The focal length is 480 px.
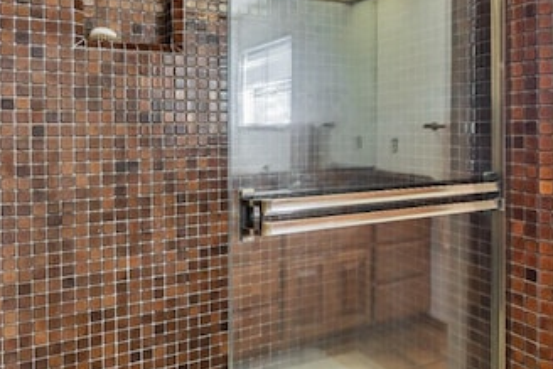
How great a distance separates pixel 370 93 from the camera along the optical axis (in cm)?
117

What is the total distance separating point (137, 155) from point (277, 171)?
713 mm

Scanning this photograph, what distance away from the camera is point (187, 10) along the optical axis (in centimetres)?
162

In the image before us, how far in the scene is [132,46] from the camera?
1.55 m

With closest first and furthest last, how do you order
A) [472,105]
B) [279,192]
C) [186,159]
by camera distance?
[279,192]
[472,105]
[186,159]

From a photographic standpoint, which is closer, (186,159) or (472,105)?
(472,105)

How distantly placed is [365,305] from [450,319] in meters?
0.30

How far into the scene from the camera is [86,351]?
1593 millimetres

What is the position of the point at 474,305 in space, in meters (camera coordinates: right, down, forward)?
(0.56, 0.34, 1.37)

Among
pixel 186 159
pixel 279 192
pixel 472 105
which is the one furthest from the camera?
pixel 186 159

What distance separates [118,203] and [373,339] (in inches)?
35.3

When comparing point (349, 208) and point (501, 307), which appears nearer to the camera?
point (349, 208)

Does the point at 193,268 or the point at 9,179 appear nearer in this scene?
the point at 9,179

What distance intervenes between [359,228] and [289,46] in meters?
0.48

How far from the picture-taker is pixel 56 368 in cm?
156

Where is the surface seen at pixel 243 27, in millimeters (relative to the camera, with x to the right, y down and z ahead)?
(-68, -332, 986)

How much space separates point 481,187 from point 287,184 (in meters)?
0.58

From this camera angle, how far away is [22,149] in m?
1.45

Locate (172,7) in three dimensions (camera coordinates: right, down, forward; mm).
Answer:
(-356, -613, 1617)

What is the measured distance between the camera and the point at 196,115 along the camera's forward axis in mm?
1684

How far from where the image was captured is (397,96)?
121cm

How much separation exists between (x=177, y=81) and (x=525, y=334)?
1302 millimetres

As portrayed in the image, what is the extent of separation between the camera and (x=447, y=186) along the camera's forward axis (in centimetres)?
127
